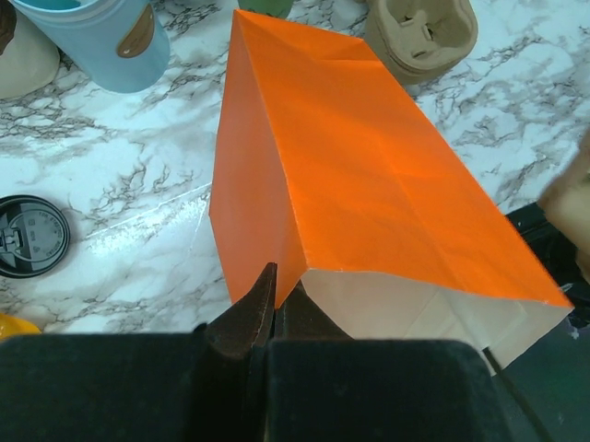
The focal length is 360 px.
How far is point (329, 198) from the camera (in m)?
0.15
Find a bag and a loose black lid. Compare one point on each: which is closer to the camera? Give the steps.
Bag: pixel (369, 184), depth ≈ 16.8 cm
Loose black lid: pixel (32, 235), depth ≈ 40.4 cm
Depths: 16.8 < 40.4
Closer: bag
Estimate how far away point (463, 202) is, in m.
0.18
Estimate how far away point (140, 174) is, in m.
0.43
